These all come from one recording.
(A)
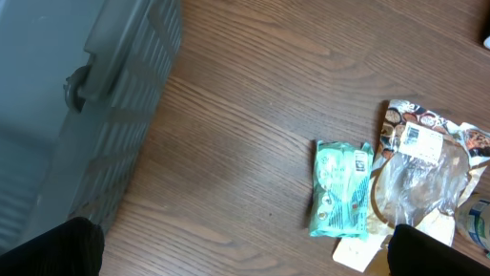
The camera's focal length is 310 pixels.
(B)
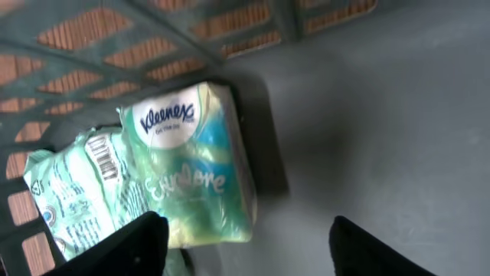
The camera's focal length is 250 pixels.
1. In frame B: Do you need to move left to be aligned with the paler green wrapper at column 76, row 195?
yes
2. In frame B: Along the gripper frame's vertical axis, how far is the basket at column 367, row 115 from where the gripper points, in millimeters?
up 31 millimeters
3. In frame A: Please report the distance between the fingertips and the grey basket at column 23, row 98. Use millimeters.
391 millimeters
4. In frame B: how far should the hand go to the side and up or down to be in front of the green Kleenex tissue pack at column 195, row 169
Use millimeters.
left 22 millimeters; up 11 millimeters
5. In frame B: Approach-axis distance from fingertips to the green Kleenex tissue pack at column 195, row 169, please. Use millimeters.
23 millimeters
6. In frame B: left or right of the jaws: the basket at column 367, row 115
right
